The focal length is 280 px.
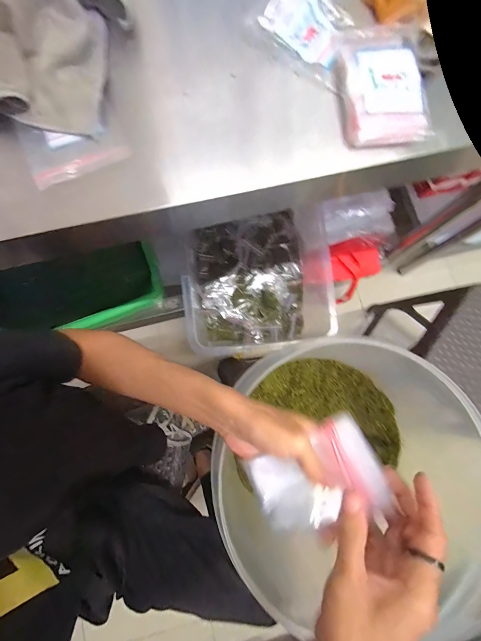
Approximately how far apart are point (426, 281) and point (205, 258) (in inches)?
44.59

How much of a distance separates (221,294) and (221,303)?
0.026m

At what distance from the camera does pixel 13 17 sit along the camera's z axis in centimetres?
27.9

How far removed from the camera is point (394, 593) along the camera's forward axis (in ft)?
0.580

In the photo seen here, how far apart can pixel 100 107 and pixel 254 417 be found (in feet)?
1.159

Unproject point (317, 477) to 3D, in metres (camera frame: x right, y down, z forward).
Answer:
(0.063, 0.128, 0.226)

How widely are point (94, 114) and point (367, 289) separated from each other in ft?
4.745

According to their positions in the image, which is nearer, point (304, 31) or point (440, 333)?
point (304, 31)

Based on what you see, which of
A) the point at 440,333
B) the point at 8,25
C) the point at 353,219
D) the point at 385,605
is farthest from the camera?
the point at 353,219

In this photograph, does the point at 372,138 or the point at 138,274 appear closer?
the point at 372,138

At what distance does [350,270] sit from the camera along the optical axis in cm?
86.7

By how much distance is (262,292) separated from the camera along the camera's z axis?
2.507ft

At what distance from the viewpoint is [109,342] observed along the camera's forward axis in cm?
29.6

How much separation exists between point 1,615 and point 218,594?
0.361 metres

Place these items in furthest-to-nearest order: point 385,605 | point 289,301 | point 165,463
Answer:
point 289,301
point 165,463
point 385,605

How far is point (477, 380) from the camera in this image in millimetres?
596

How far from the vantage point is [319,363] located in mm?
446

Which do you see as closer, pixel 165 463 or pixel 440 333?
pixel 165 463

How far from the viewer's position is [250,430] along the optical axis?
23.0 centimetres

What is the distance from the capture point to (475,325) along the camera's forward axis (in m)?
0.622

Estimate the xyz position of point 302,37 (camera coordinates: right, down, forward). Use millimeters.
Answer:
(71, -323, 314)

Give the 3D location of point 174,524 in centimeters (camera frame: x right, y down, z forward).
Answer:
(-11.8, 36.2, 48.9)

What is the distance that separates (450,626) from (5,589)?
1201mm
